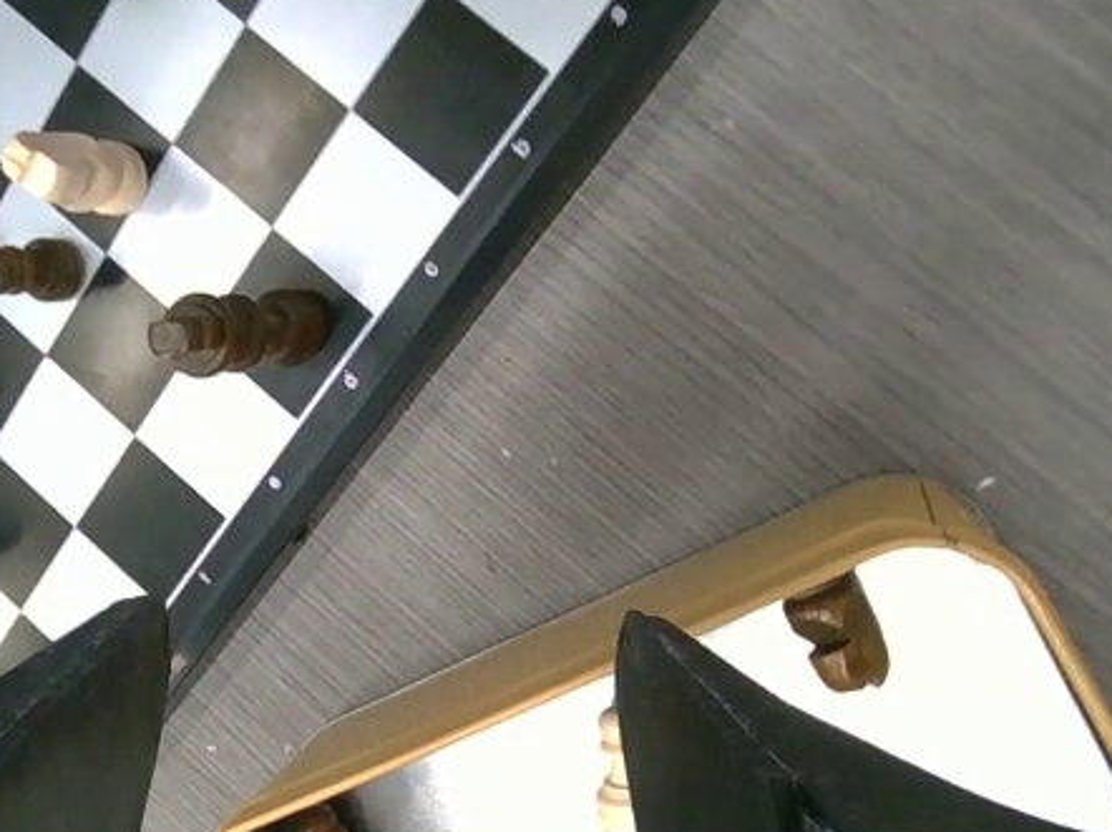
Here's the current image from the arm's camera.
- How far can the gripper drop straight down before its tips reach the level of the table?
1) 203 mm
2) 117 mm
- 2
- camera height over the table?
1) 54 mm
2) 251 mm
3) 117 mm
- 2
